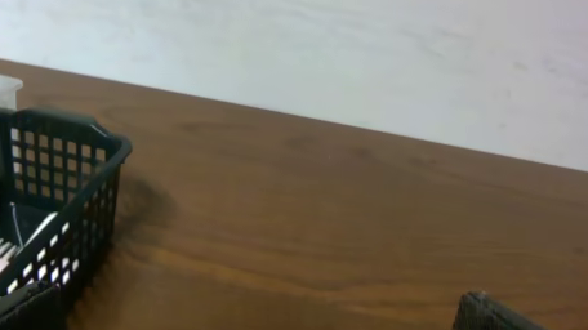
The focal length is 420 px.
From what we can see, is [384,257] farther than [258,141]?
No

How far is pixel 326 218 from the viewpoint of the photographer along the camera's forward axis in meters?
0.417

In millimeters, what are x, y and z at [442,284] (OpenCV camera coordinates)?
(127, 103, 371)

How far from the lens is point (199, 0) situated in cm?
53.9

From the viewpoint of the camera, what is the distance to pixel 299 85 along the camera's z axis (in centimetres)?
59.6

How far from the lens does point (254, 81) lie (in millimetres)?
596

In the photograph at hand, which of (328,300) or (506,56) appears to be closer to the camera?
(328,300)

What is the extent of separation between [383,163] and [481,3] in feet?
0.747

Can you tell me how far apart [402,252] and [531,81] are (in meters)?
0.340

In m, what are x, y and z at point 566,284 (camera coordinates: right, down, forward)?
(0.249, 0.110, 0.406)

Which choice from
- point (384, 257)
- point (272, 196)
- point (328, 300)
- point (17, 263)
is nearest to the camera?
point (17, 263)

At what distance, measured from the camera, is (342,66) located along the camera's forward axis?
0.579 meters

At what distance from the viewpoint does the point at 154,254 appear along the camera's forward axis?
0.327m

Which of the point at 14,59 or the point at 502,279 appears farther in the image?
the point at 14,59

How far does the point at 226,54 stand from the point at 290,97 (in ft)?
0.358

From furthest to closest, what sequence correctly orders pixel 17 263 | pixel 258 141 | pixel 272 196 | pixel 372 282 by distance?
pixel 258 141 > pixel 272 196 > pixel 372 282 > pixel 17 263

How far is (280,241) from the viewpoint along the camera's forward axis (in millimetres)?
374

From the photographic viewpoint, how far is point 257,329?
11.40 inches

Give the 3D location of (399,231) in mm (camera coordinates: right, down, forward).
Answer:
(103, 66, 426)

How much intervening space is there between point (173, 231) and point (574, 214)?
468 mm

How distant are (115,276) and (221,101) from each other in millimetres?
361

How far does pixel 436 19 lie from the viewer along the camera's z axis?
545 mm

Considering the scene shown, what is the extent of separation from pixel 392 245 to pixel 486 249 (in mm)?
100
